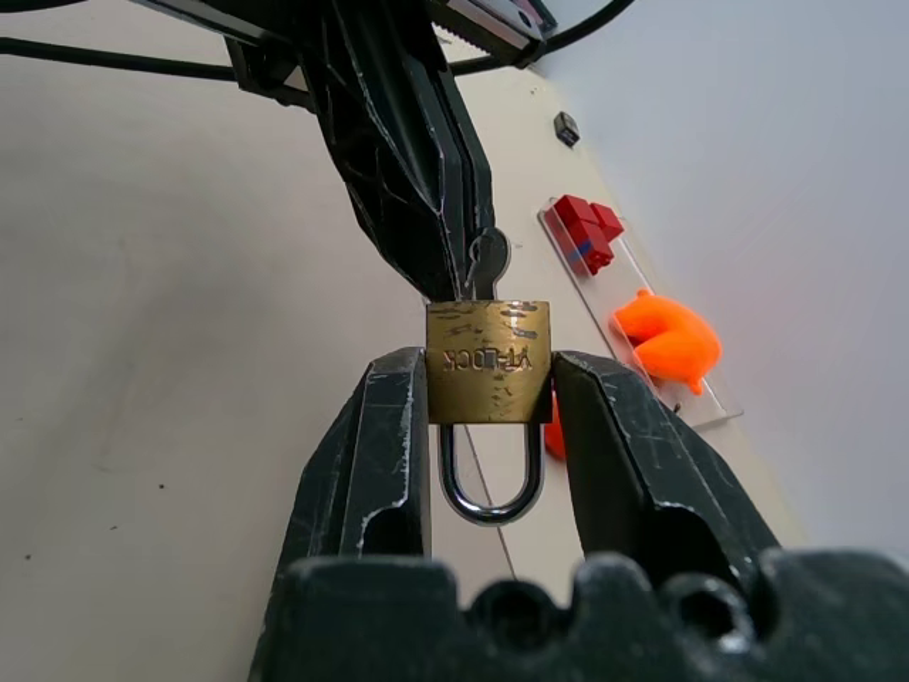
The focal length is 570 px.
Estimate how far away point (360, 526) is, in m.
0.061
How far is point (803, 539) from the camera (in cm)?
52.8
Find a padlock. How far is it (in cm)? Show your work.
Position in the image: (487, 347)
Endpoints: (488, 301), (488, 524)
Size in pixels = 524 − 301 = 223 px
Real size ≈ 4.5 cm
Depth = focal length × real size / size in pixels = 570 × 4.5 / 223 = 11.5 cm
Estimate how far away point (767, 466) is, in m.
0.562
